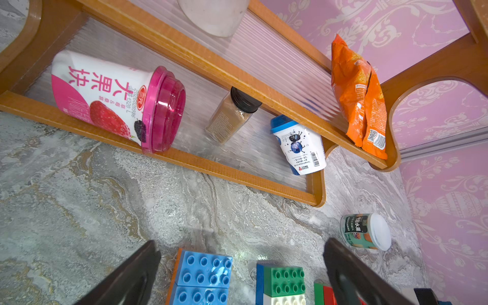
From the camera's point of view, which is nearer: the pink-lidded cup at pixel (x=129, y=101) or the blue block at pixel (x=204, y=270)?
The pink-lidded cup is the nearer one.
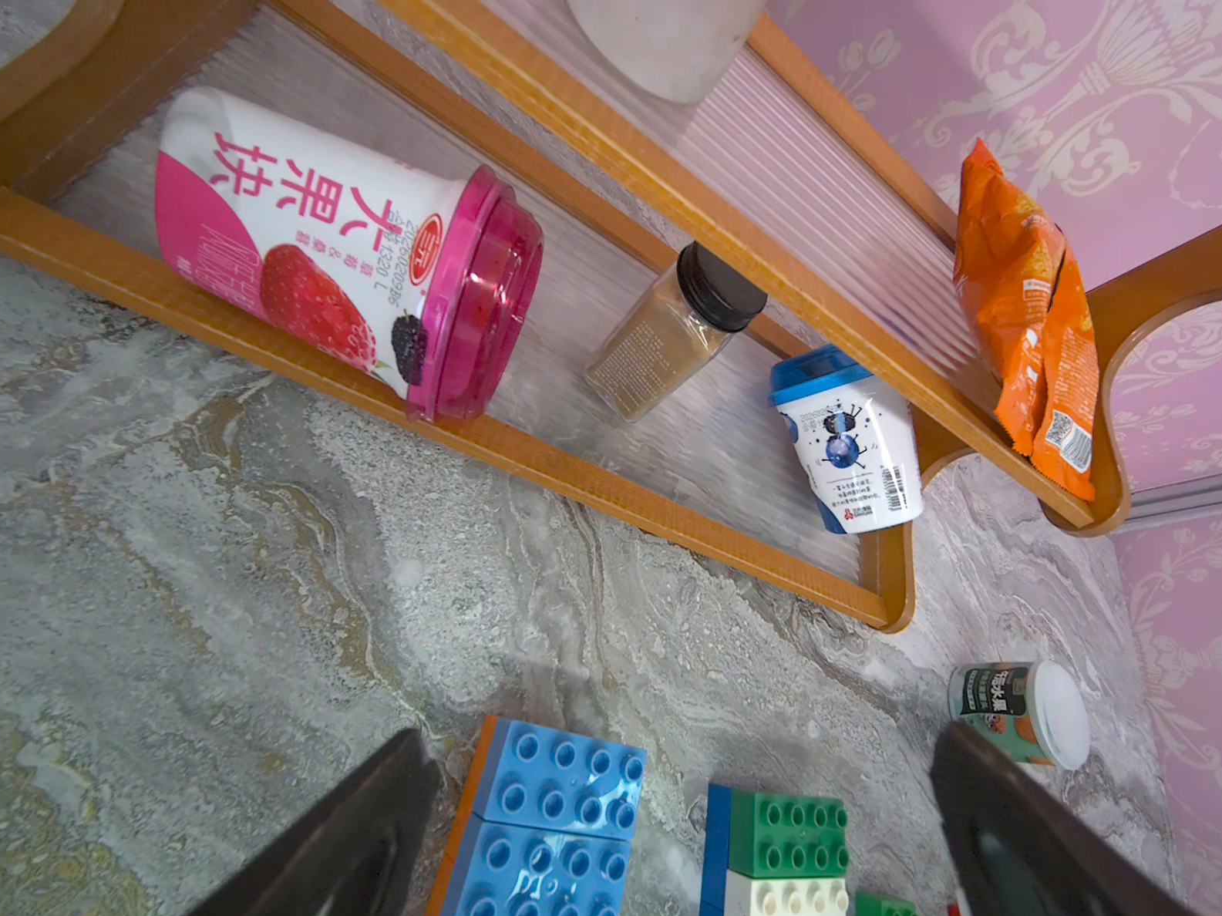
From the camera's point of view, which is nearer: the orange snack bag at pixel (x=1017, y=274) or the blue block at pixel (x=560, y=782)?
The blue block is the nearer one.
